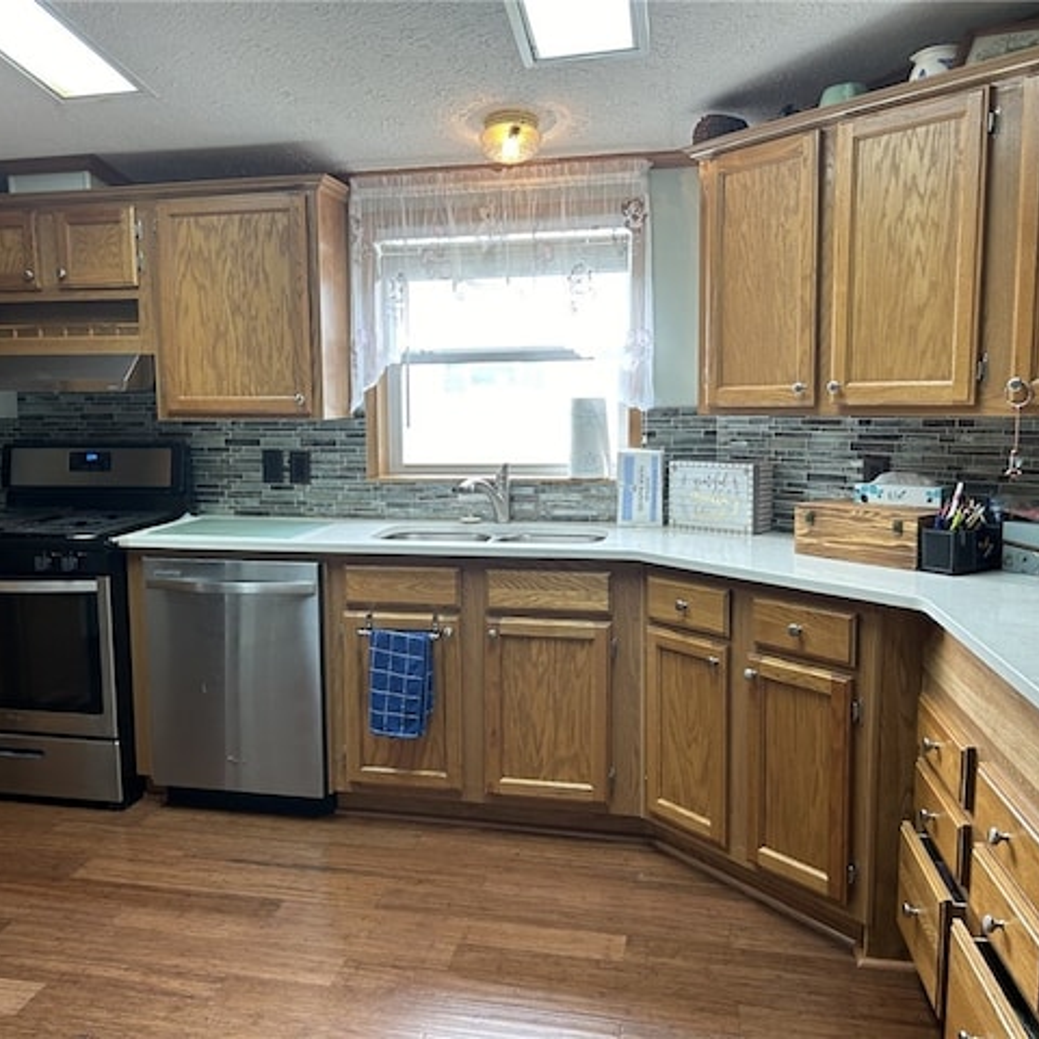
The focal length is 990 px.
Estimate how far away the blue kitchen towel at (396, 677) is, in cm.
305.1
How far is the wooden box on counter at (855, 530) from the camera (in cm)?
254.3
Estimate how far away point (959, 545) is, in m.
2.354
